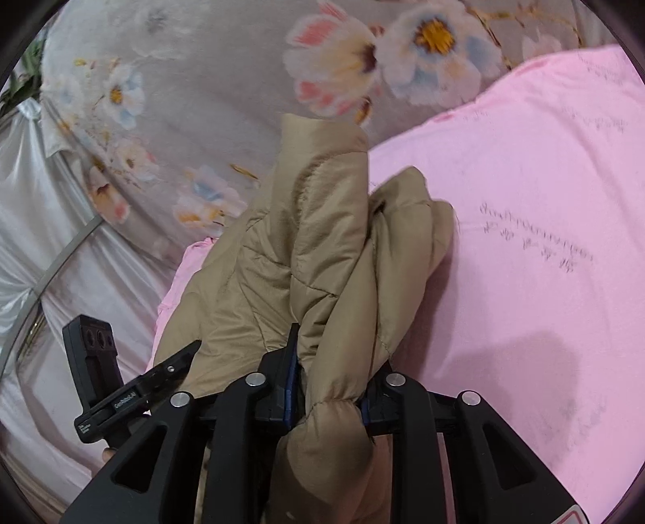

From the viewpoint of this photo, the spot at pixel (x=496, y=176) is 7.5 inches away.
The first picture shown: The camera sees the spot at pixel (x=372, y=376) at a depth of 3.3 inches.
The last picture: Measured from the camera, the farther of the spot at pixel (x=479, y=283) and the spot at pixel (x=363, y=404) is the spot at pixel (x=479, y=283).
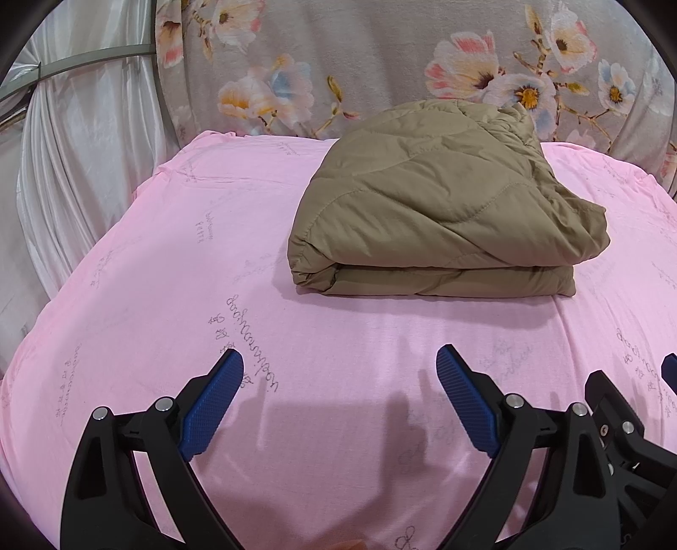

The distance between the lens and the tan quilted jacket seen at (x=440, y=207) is 5.7 inches.
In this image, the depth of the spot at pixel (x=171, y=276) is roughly 10.2 inches.
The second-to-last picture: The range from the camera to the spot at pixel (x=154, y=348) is 21.6 inches.
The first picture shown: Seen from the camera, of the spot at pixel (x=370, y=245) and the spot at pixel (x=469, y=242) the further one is the spot at pixel (x=469, y=242).
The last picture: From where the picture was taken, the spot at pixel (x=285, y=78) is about 19.1 inches away.
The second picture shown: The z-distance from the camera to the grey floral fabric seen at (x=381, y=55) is 16.1 inches.
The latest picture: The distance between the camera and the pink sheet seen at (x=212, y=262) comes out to 10.5 inches.
